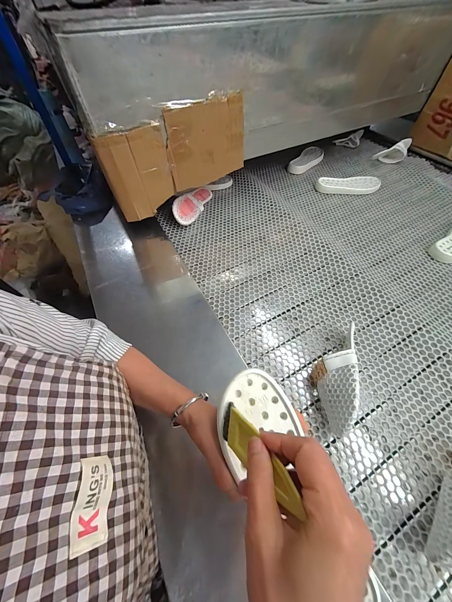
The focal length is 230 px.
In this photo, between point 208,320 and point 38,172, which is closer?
point 208,320

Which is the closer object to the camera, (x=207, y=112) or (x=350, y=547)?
(x=350, y=547)

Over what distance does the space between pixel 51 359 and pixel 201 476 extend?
0.306 meters

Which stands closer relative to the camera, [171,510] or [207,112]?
[171,510]

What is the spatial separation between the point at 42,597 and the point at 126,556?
0.205 feet

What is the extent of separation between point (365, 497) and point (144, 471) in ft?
1.149

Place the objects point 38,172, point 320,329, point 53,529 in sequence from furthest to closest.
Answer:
point 38,172 > point 320,329 > point 53,529

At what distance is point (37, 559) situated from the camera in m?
0.151

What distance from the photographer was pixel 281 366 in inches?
19.18

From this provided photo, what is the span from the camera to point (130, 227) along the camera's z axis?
74.0 centimetres

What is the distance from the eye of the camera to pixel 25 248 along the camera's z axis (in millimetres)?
1275

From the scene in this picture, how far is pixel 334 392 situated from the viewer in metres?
0.397

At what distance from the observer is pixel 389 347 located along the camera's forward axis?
0.506 meters

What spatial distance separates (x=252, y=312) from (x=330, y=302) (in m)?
0.204

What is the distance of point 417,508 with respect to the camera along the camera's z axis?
35.3 cm

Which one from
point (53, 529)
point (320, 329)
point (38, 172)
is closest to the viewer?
point (53, 529)

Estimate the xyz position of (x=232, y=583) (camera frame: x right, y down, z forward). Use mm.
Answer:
(8, 357, 285)

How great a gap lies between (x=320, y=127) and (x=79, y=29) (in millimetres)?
719

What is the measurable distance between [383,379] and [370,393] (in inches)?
1.82

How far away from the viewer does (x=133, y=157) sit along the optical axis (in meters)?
0.563

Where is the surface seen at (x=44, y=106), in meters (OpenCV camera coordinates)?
(-0.643, -0.689, 0.800)

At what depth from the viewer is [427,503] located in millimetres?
355

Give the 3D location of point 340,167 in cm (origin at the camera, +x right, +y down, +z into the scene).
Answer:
(50.7, -59.0, 100.1)
